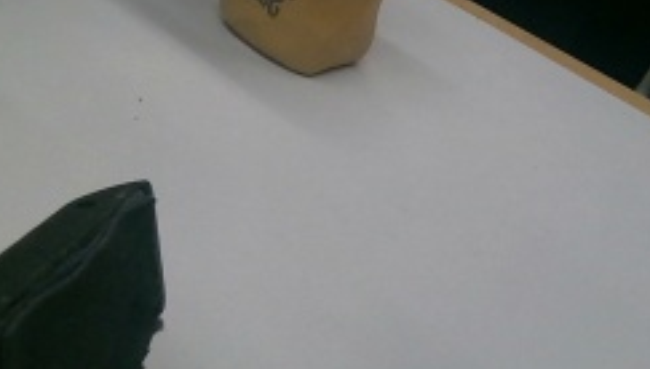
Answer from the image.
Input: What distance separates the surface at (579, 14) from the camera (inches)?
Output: Estimated at 61.1 inches.
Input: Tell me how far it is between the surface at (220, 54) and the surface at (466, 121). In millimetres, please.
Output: The distance is about 132 millimetres.
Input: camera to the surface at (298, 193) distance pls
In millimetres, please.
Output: The camera is 225 millimetres from the surface at (298, 193).
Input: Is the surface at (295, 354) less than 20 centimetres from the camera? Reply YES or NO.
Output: YES.
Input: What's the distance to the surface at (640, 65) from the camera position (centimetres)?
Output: I'd say 150.4 centimetres.
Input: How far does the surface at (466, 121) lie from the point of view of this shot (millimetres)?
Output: It's 306 millimetres away.
